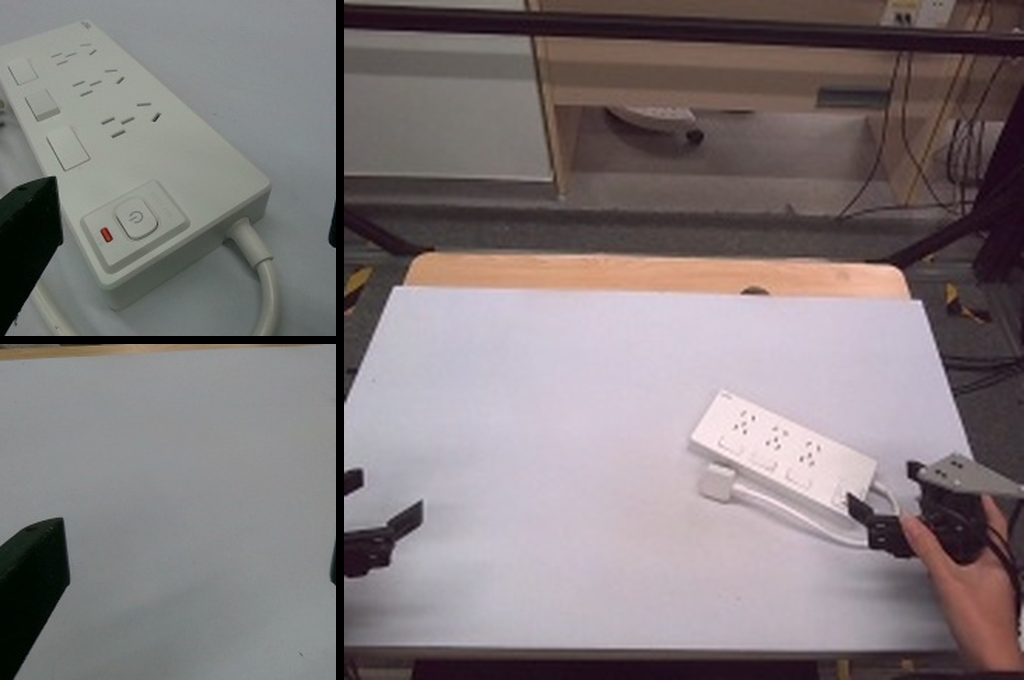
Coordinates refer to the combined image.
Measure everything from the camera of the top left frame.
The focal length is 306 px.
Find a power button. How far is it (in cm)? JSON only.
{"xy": [135, 218], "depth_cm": 12.5}
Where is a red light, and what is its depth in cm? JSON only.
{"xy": [107, 234], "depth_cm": 12.1}
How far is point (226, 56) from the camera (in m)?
0.25
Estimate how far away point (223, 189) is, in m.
0.14
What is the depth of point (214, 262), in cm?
13.9
